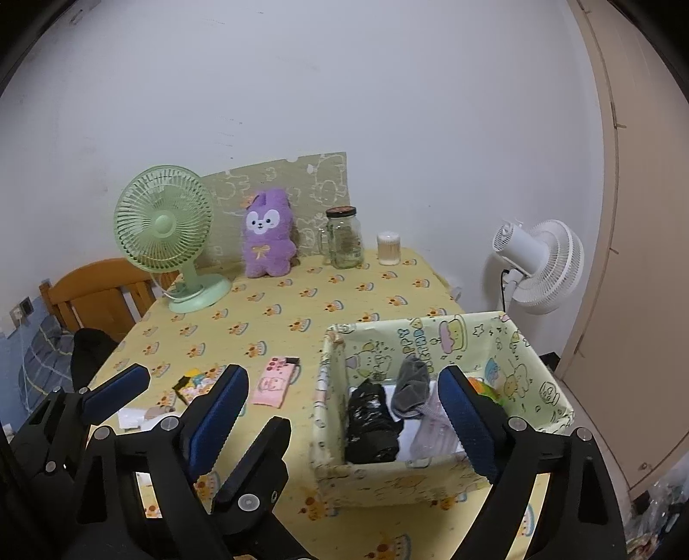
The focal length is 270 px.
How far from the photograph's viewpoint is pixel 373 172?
2.121 ft

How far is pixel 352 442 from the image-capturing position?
211 millimetres

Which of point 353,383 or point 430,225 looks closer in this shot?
point 353,383

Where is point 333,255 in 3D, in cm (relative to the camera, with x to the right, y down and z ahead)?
(-2.1, -10.0, 63.2)

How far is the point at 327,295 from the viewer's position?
1.750 ft

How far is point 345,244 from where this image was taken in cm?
61.6

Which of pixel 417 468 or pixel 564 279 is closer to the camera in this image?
pixel 417 468

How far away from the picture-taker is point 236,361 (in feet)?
1.24

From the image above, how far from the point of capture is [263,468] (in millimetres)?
78

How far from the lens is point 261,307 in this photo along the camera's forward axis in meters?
0.52

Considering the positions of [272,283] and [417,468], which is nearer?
[417,468]

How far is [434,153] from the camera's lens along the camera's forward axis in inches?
24.49

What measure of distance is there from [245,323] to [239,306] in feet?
0.25

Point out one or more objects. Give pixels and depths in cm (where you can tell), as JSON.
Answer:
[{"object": "purple plush toy", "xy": [267, 235], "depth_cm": 60.7}, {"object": "green fan", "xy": [166, 233], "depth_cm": 40.9}, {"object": "grey sock", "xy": [411, 388], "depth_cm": 22.6}, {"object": "fabric box", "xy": [534, 379], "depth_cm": 18.1}, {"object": "glass jar", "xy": [342, 237]}, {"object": "table", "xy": [276, 310], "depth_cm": 49.9}]

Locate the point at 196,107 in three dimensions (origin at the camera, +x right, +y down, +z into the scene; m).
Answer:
(-0.402, -0.519, 0.508)

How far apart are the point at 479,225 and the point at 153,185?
0.85 metres

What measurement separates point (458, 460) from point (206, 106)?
847 millimetres

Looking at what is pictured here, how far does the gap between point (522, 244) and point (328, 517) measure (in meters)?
0.70
